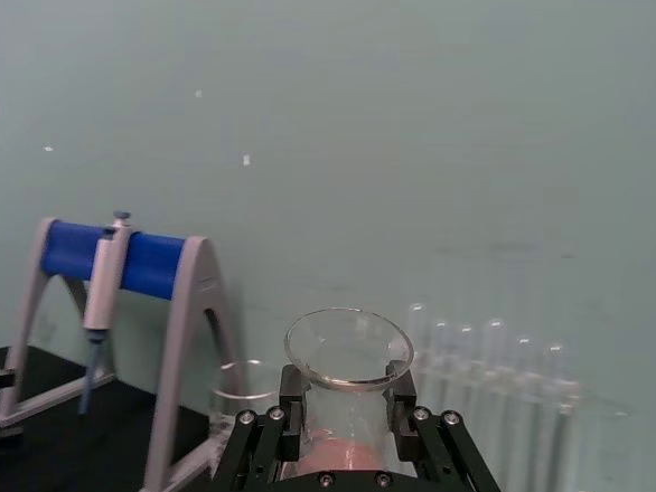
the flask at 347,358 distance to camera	16.6cm
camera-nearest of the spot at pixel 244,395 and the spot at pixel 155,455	the spot at pixel 155,455
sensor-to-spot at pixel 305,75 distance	48.2cm
